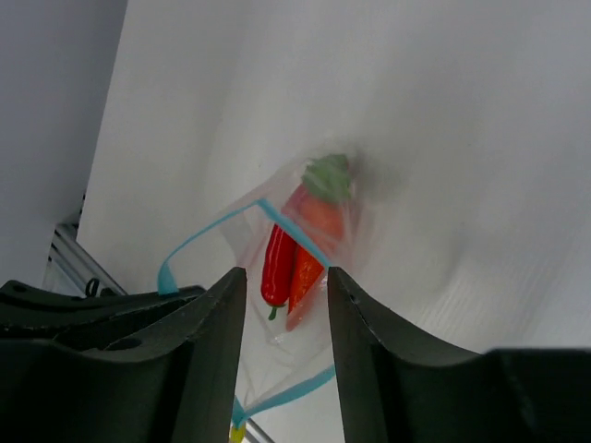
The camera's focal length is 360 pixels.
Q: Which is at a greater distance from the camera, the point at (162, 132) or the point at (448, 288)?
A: point at (162, 132)
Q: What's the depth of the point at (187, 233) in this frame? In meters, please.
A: 0.476
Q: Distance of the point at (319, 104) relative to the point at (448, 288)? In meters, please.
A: 0.210
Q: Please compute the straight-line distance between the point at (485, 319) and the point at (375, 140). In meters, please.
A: 0.175
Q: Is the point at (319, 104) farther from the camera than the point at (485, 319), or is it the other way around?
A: point at (319, 104)
